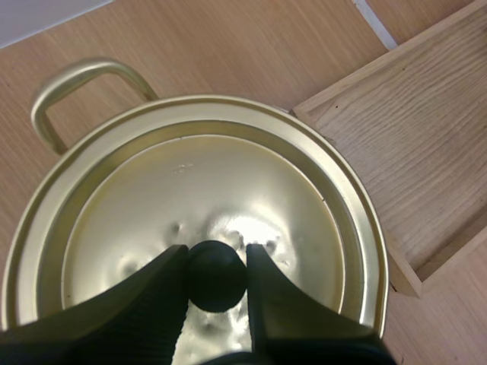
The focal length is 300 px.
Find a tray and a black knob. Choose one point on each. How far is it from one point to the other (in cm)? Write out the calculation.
Tray: at (426, 145), depth ≈ 24.2 cm
Black knob: at (216, 277), depth ≈ 11.4 cm
Difference in the image plane ≈ 17.3 cm
Depth difference = 24.2 - 11.4 = 12.8 cm
Straight-line distance = √(difference in the image plane² + depth difference²) = √(17.3² + 12.8²) = 21.5 cm
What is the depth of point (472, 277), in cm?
23.8
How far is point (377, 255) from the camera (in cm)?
14.9
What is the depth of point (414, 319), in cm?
22.4
